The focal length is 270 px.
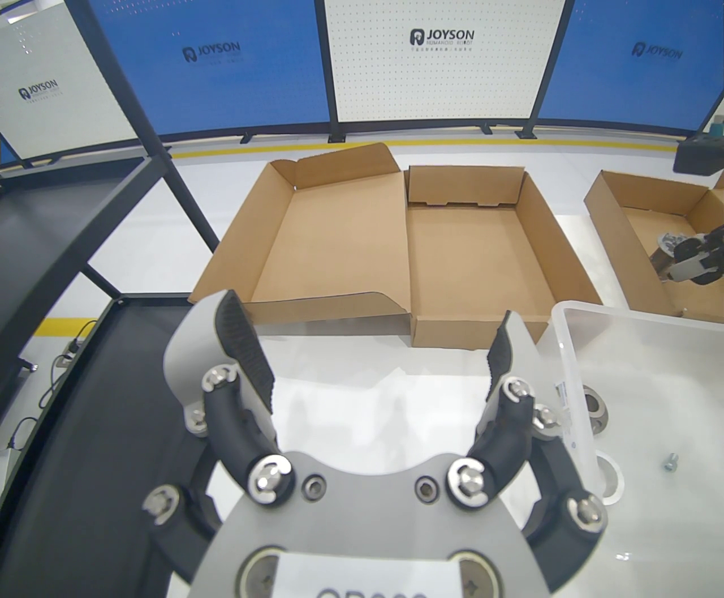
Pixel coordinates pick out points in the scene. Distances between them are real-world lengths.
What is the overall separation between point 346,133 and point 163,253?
136.8 centimetres

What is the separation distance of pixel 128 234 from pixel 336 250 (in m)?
1.50

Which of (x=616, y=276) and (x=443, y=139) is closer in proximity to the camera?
(x=616, y=276)

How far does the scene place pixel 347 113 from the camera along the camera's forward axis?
1701 mm

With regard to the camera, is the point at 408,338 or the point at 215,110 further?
the point at 215,110

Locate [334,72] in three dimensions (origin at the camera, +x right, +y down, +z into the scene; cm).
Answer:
(-14.5, -132.3, 151.8)

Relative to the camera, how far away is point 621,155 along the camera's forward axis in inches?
64.36

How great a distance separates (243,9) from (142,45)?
0.62 m

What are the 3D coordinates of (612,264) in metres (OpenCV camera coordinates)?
(0.392, -0.056, 0.396)

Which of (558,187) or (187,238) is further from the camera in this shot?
(558,187)

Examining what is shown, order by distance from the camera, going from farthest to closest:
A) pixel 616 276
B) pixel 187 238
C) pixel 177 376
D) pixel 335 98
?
pixel 335 98, pixel 187 238, pixel 616 276, pixel 177 376

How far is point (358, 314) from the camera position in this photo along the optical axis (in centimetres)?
28.1

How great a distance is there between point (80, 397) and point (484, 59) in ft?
7.45

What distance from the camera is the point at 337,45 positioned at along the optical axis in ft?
4.64

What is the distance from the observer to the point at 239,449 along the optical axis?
6.9 cm

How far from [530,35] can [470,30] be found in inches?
13.69

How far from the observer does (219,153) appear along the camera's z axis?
173.9 cm

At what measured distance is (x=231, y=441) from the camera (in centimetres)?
7.0

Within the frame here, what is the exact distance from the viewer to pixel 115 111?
156.0 centimetres

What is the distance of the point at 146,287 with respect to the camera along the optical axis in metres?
1.11

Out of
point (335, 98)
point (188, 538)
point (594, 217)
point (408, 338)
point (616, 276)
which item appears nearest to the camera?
point (188, 538)

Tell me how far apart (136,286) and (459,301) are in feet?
4.34

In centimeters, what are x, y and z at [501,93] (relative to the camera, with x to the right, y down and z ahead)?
(89.6, -129.7, 162.0)
